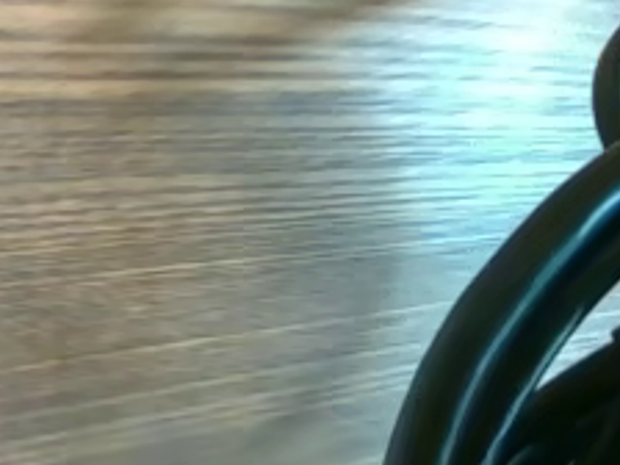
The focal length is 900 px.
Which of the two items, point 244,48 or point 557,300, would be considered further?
point 244,48

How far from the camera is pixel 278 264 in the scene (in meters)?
0.178

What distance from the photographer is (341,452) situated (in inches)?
7.68

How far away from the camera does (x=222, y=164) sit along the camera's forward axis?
0.551 ft

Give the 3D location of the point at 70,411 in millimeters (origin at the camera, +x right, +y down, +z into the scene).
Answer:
(-42, 31, 165)

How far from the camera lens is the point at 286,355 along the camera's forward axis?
0.183 metres

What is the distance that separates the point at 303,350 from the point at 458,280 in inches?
1.56

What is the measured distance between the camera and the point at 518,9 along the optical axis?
0.191m

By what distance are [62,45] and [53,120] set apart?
12 millimetres

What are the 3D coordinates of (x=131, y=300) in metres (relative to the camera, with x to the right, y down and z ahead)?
(-0.031, 0.012, 0.166)

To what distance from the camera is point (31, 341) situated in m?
0.159

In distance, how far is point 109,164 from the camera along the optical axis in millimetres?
159

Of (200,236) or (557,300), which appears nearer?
(557,300)

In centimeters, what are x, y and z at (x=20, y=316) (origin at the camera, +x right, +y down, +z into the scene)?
(-4.8, 1.4, 15.8)

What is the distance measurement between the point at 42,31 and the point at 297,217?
5.7 centimetres

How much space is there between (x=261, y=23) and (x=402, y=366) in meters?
0.080

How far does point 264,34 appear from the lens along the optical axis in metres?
0.166

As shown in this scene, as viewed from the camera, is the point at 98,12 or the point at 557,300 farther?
the point at 98,12

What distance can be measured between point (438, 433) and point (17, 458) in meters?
0.099

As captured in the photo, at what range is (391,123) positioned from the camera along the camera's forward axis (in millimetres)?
183

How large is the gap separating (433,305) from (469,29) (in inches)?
2.39
